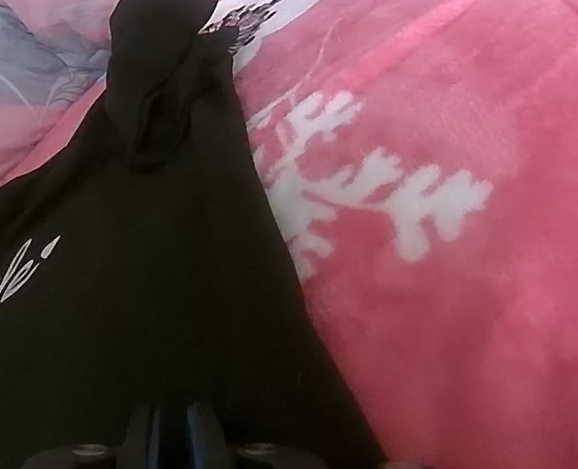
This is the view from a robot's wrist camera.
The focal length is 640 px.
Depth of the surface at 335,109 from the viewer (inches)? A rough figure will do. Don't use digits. ten inches
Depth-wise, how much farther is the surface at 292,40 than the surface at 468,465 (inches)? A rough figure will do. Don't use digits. ten inches
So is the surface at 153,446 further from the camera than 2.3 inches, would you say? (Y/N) Y
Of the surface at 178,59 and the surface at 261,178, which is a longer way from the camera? the surface at 178,59
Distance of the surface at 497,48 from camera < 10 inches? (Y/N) Y
